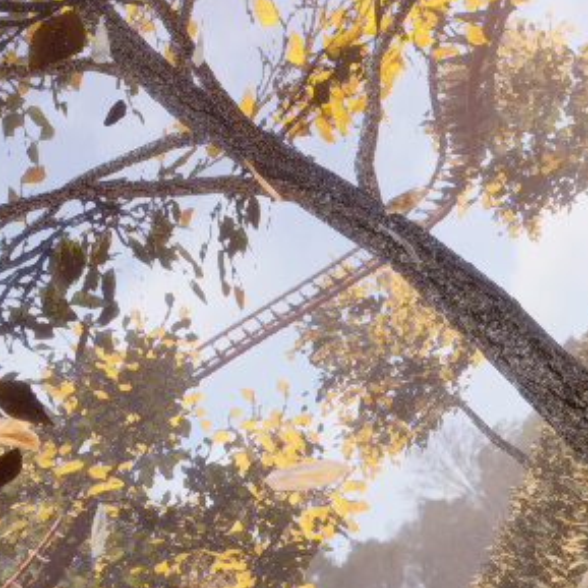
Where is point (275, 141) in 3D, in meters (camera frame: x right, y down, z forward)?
(-0.13, -1.17, 4.79)

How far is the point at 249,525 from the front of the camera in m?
24.3

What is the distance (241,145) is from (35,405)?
2378 mm

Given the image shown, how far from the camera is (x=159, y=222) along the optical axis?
907 cm

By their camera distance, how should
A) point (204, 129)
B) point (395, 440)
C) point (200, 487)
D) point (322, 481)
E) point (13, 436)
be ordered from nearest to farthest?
1. point (322, 481)
2. point (13, 436)
3. point (204, 129)
4. point (200, 487)
5. point (395, 440)

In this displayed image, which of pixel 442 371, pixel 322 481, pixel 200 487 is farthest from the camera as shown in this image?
pixel 442 371

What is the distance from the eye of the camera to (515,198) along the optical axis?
26.2 meters

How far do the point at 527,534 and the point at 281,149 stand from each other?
2543cm

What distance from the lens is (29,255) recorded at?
4.47 metres

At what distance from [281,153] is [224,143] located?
44cm

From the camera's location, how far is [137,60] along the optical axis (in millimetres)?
4794

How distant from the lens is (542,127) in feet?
74.4

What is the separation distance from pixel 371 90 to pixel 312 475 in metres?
3.74

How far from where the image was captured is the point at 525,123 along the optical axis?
2444 centimetres

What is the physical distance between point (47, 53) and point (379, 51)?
105 inches

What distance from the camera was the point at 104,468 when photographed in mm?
26982

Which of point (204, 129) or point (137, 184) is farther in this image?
point (204, 129)

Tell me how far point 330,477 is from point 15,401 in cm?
381

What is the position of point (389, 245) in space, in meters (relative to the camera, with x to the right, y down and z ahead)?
(0.67, -0.36, 4.45)

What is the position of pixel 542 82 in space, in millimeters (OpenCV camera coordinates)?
(9874, -8391, 23835)

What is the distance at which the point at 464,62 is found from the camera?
60.1 ft

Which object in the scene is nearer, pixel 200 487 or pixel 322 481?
pixel 322 481
